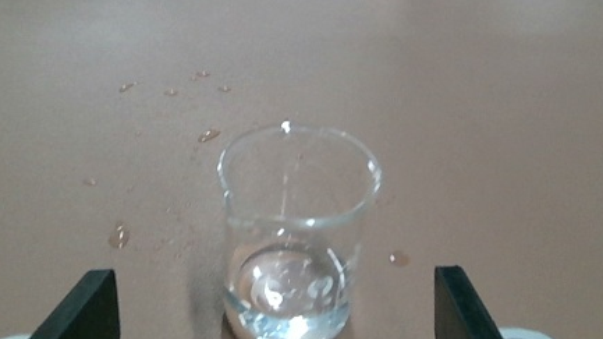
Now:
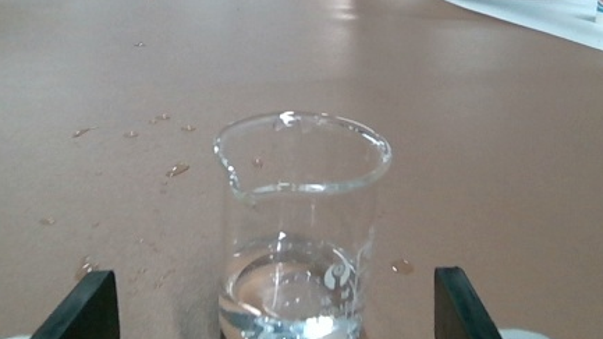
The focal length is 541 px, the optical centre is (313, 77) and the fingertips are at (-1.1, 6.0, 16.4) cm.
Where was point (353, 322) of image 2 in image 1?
[339, 315]
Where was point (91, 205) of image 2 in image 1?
[128, 168]
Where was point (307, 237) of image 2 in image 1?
[304, 234]
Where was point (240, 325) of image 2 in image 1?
[238, 310]
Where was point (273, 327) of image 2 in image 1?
[265, 316]
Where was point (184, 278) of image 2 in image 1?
[201, 250]
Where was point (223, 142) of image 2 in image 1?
[227, 157]
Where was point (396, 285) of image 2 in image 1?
[390, 276]
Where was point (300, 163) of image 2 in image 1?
[296, 183]
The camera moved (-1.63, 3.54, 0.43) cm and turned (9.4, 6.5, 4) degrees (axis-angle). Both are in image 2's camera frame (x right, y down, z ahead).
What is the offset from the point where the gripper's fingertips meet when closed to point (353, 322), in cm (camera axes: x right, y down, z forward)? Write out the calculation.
In image 1: (339, 315)
Lens distortion: small
Without the rotation = (339, 315) rotated by (-9.4, -6.5, -4) degrees = (298, 430)
Disparity in y = 430 - 322 = 108 px
Pixels from centre = 430 - 77 = 353 px
Depth = (focal length * move down - pixels from centre * move ahead) / disparity = (541 * 3.54 - 353 * 0.43) / 108 = (1915.14 - 151.79) / 108 = 1763.35 / 108 = 16.3 cm
Right of the camera = (x - centre x) * depth / focal length = (353 - 313) * 16.3 / 541 = 1.2 cm
Down from the camera = (y - centre y) * depth / focal length = (322 - 77) * 16.3 / 541 = 7.4 cm
Offset = (right, down, depth) - fingertips = (1.2, 7.4, 16.3) - (-1.1, 6.0, 16.4) = (2.3, 1.4, -0.1) cm
Between the fingers? maybe
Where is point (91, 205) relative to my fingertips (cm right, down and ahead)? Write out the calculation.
In image 1: (128, 168)
Lens distortion: small
Without the rotation = (128, 168) rotated by (-9.4, -6.5, -4) degrees = (57, 286)
Disparity in y = 286 - 205 = 81 px
Pixels from centre = 286 - 77 = 209 px
Depth = (focal length * move down - pixels from centre * move ahead) / disparity = (541 * 3.54 - 209 * 0.43) / 81 = (1915.14 - 89.87) / 81 = 1825.27 / 81 = 22.5 cm
Right of the camera = (x - centre x) * depth / focal length = (91 - 313) * 22.5 / 541 = -9.2 cm
Down from the camera = (y - centre y) * depth / focal length = (205 - 77) * 22.5 / 541 = 5.3 cm
Offset = (right, down, depth) - fingertips = (-9.2, 5.3, 22.5) - (-1.1, 6.0, 16.4) = (-8.1, -0.7, 6.1) cm
Between the fingers? no
